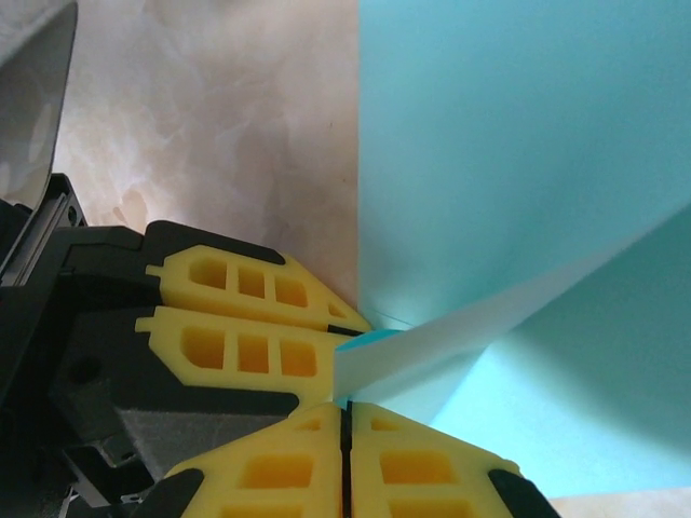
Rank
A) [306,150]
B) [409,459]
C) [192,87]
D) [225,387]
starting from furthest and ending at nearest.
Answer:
[192,87]
[306,150]
[225,387]
[409,459]

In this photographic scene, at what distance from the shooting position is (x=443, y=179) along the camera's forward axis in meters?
0.099

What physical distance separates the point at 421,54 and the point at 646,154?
49 mm

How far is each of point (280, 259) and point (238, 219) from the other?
0.116 feet

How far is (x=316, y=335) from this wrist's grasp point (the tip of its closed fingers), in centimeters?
2.7

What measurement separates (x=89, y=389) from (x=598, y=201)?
10.5 cm

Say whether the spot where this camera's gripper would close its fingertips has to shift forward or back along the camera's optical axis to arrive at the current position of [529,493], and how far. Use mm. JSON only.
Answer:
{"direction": "back", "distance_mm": 36}

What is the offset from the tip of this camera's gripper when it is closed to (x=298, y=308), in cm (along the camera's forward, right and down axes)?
(2.6, -1.4, -2.3)

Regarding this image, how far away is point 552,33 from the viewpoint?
0.076m

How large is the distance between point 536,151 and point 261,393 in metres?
0.077

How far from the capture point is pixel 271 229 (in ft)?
0.478

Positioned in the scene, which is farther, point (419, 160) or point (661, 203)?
point (419, 160)

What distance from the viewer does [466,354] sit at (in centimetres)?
10.7

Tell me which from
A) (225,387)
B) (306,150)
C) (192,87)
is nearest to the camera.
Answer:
(225,387)

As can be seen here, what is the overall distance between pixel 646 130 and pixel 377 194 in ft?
0.195

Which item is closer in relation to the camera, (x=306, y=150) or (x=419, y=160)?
(x=419, y=160)

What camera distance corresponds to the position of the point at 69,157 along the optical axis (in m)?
0.242

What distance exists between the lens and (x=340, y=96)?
11.0 cm

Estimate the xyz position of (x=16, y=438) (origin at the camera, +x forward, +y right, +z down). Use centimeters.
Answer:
(7.7, -6.0, 3.2)

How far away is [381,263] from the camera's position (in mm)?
120

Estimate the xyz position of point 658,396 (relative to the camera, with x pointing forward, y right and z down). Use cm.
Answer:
(8.4, 6.3, 2.7)

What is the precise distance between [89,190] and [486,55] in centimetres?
23.3

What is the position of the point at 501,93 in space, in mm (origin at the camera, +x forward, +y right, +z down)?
(85, 31, -34)

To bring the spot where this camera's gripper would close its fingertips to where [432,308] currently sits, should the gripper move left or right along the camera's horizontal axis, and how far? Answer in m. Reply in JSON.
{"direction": "right", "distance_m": 0.022}

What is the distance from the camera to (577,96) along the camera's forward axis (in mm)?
77

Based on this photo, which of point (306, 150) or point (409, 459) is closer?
point (409, 459)

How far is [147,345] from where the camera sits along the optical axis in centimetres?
9.1
